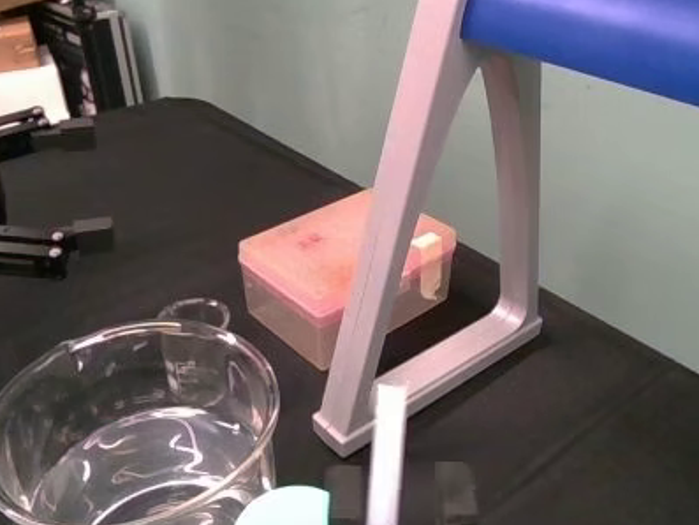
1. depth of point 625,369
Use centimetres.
About 41.1 centimetres
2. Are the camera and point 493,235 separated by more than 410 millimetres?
Yes
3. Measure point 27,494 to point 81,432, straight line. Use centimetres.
About 3.8 centimetres
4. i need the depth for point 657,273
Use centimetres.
About 71.5 centimetres
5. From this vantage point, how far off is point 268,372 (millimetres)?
About 246 millimetres
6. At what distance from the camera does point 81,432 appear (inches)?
About 10.4 inches
